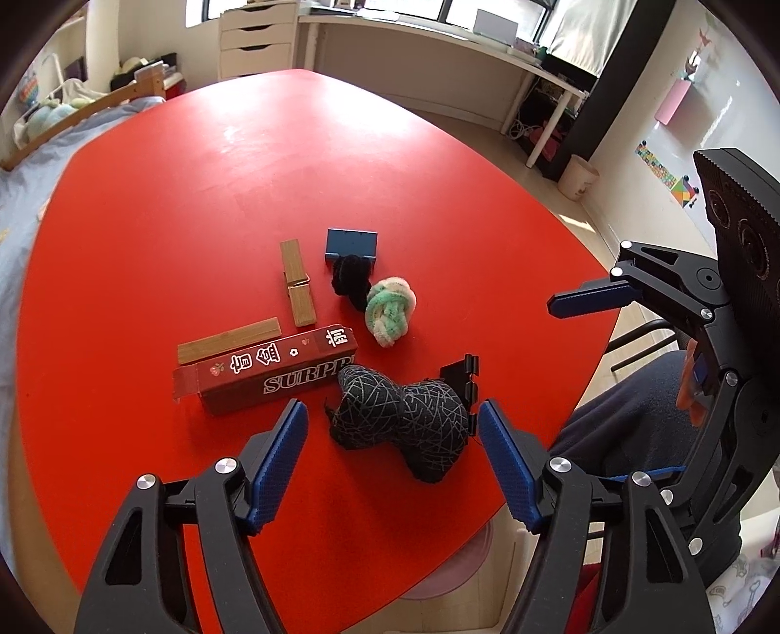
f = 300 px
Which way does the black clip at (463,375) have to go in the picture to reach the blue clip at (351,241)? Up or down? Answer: up
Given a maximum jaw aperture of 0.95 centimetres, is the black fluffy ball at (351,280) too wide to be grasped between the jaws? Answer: yes
